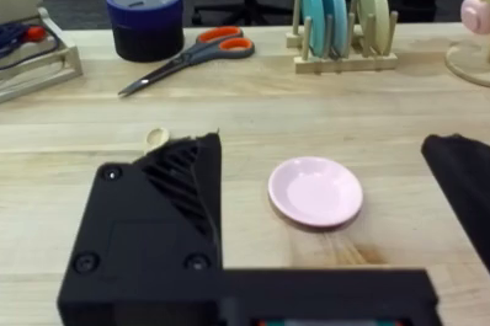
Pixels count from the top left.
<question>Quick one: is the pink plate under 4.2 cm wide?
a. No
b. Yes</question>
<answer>a</answer>
